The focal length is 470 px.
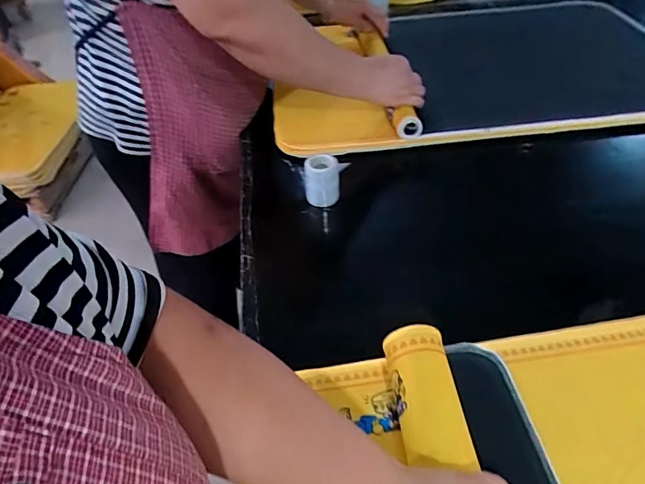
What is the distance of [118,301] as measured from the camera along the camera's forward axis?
295 millimetres

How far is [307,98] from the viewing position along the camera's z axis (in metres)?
0.826

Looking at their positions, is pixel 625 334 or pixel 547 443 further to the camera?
pixel 625 334

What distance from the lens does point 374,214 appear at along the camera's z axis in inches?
27.17

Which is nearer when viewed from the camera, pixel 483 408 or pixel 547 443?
pixel 547 443

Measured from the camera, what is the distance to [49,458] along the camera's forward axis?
17.4cm

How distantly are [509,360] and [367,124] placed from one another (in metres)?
0.489

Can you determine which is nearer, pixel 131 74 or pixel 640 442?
pixel 640 442

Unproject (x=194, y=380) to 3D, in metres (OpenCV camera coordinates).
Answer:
(-0.085, 0.092, 0.308)

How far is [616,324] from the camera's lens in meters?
0.510

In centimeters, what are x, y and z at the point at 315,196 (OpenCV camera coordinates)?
(-1.0, -6.6, 67.3)

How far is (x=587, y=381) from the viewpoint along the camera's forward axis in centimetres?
46.2

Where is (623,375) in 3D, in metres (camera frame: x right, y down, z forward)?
(0.300, 0.133, 0.465)

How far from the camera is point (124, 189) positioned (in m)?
0.957

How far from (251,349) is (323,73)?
51.4cm

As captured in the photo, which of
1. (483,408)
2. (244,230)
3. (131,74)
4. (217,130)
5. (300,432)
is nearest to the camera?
(300,432)

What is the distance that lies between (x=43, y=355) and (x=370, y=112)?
686 millimetres

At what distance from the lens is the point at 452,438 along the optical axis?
1.272 feet

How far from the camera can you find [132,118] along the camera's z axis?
0.783 metres

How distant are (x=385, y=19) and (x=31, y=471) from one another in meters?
1.126

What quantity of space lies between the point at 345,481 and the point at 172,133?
65.7cm

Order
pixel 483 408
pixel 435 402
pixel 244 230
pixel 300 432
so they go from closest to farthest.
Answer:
pixel 300 432, pixel 435 402, pixel 483 408, pixel 244 230

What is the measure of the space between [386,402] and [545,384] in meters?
0.156
